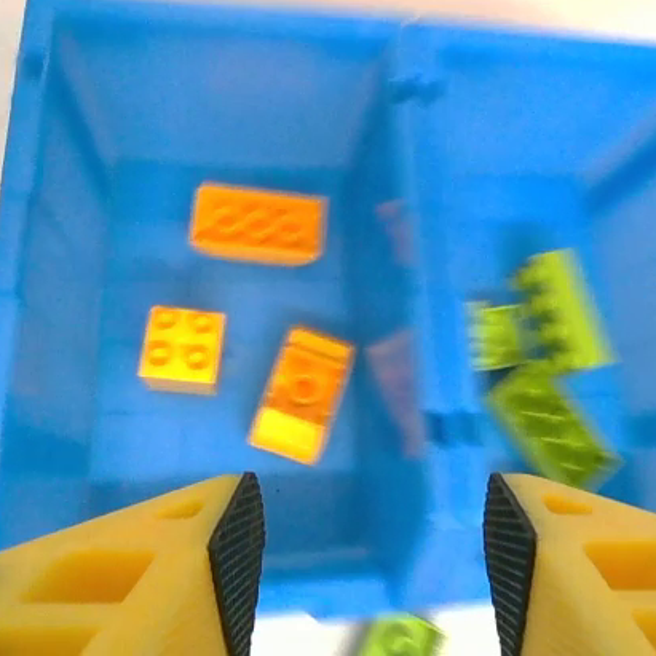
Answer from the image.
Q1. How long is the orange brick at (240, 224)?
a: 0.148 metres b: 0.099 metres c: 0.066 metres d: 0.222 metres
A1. c

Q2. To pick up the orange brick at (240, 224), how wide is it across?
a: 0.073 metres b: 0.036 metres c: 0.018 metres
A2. b

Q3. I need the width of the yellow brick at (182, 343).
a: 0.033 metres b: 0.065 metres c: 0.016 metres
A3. a

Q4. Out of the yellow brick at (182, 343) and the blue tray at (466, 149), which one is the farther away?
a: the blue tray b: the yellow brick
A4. a

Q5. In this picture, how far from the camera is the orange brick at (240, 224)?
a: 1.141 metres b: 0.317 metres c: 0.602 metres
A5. b

